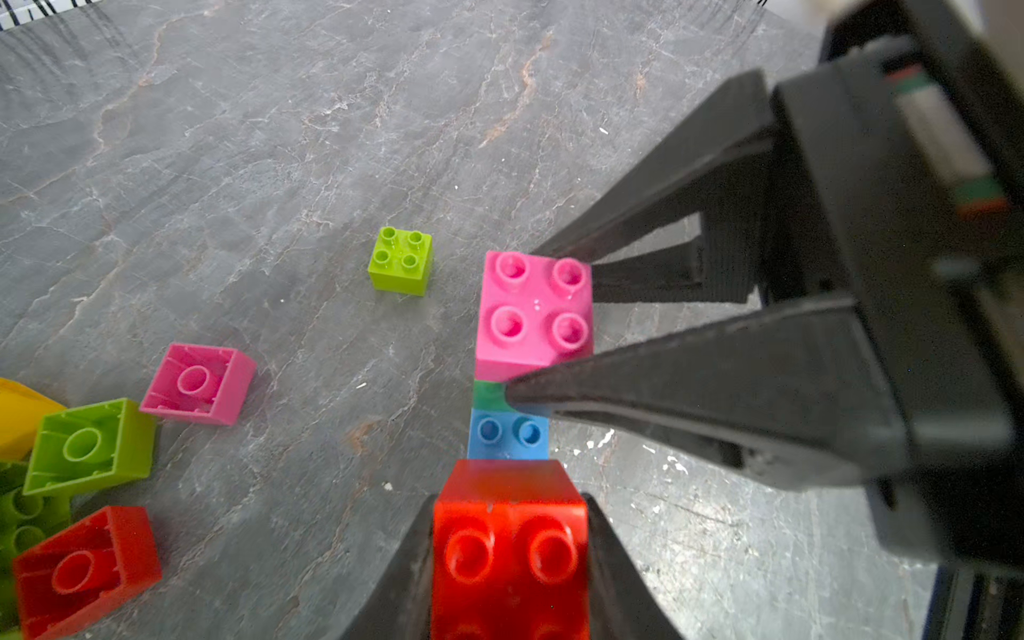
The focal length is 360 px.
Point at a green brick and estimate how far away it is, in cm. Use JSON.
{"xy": [403, 252], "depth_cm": 21.6}
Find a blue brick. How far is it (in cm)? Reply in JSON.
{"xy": [506, 434], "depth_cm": 12.5}
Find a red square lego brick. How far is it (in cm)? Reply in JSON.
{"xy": [510, 508], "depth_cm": 7.4}
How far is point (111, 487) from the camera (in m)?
0.16
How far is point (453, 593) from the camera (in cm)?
7.0
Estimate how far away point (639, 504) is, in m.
0.19
